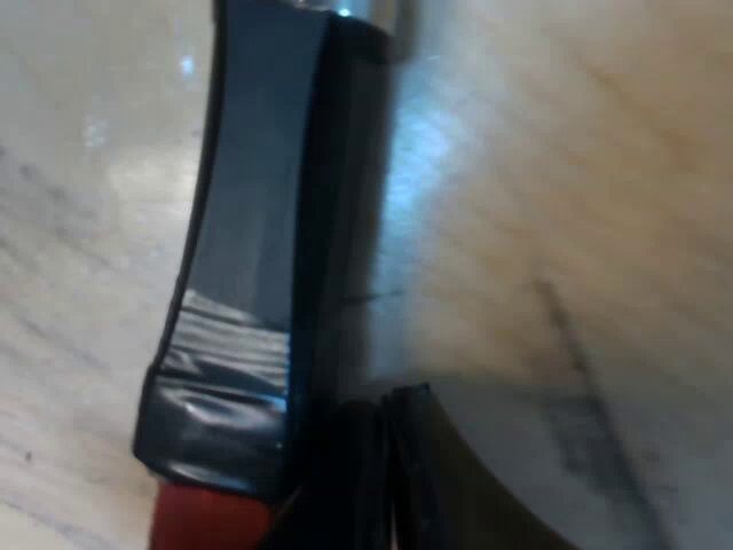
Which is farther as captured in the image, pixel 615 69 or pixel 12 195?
pixel 12 195

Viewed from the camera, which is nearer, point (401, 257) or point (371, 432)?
point (371, 432)

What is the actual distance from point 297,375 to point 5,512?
0.09 m

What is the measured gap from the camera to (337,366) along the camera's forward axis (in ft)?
0.39

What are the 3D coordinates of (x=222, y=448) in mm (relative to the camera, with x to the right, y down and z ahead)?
(-22, 23, 99)

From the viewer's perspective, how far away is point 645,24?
10.3 centimetres

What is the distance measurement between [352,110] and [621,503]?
0.08 metres

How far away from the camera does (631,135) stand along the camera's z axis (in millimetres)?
106

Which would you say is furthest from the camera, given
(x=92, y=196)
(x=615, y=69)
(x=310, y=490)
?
(x=92, y=196)

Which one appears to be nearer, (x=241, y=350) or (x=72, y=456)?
(x=241, y=350)

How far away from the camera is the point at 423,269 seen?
116 millimetres

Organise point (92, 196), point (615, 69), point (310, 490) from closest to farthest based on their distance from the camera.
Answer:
point (310, 490)
point (615, 69)
point (92, 196)

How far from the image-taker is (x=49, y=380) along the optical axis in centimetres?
13.5

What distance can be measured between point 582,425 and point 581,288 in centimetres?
2.3

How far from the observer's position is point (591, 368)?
0.11 meters

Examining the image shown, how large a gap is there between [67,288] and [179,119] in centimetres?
3.9

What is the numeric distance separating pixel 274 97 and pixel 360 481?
5.0 cm

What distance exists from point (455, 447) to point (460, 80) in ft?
0.18

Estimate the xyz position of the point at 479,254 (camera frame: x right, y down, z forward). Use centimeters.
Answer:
(1.7, -0.5, 11.4)

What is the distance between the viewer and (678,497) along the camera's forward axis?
116 mm

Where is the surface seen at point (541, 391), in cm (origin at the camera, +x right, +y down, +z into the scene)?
(2.7, 1.7, 11.7)

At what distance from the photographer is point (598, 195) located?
0.11 m

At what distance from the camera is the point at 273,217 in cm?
9.4
